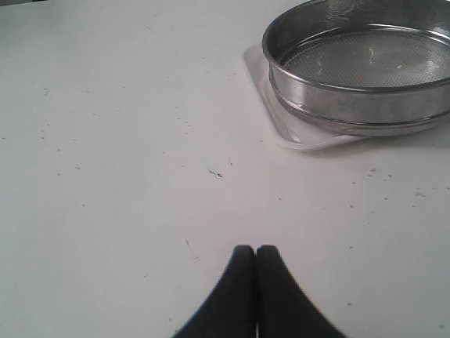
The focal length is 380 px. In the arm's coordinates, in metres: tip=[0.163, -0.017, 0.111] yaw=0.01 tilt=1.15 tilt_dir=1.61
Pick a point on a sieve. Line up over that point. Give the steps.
Sieve: pixel (361, 67)
Going straight down, the gripper lands: below the picture
Error right in the picture ≈ 0.109 m
Error up in the picture ≈ 0.303 m
Picture right, in the arm's axes = (cos(yaw), sin(yaw)) = (cos(0.01), sin(0.01)) = (1.000, 0.010)
Picture up, in the arm's axes = (-sin(yaw), cos(yaw)) = (-0.010, 1.000)
Move = error right · picture right + error up · picture up = 0.109 · (1.000, 0.010) + 0.303 · (-0.010, 1.000) = (0.106, 0.304) m
New position = tip + move = (0.163, -0.017) + (0.106, 0.304) = (0.269, 0.287) m
Distance to move = √(0.106² + 0.304²) = 0.322 m
Lined up before the move (within 0.02 m)? 0.322 ≥ 0.02, so no
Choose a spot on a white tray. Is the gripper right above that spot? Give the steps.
White tray: pixel (294, 133)
Going straight down, the gripper lands: below the picture
Error right in the picture ≈ 0.032 m
Error up in the picture ≈ 0.211 m
Picture right, in the arm's axes = (cos(yaw), sin(yaw)) = (cos(0.01), sin(0.01)) = (1.000, 0.010)
Picture up, in the arm's axes = (-sin(yaw), cos(yaw)) = (-0.010, 1.000)
Move = error right · picture right + error up · picture up = 0.032 · (1.000, 0.010) + 0.211 · (-0.010, 1.000) = (0.030, 0.211) m
New position = tip + move = (0.163, -0.017) + (0.030, 0.211) = (0.193, 0.194) m
Distance to move = √(0.030² + 0.211²) = 0.213 m
Lined up (within 0.02 m)? 0.213 ≥ 0.02, so no
